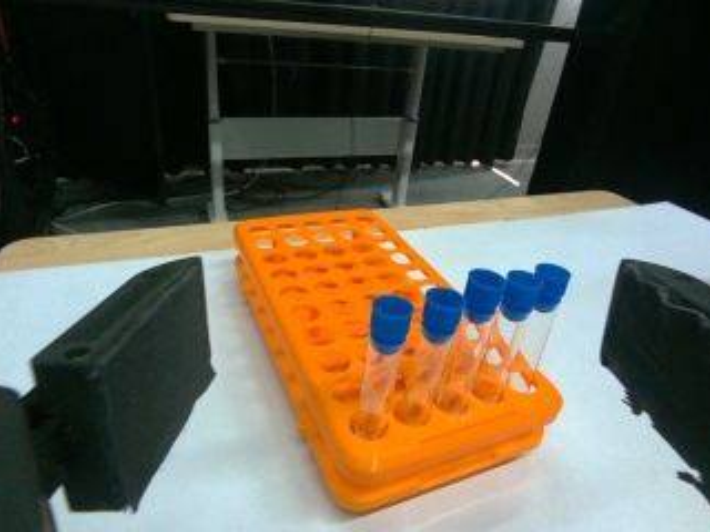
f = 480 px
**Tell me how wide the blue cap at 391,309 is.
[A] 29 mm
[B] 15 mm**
B

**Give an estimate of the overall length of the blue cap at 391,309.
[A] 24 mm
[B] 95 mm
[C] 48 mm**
A

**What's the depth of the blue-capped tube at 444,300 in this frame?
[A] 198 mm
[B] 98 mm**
A

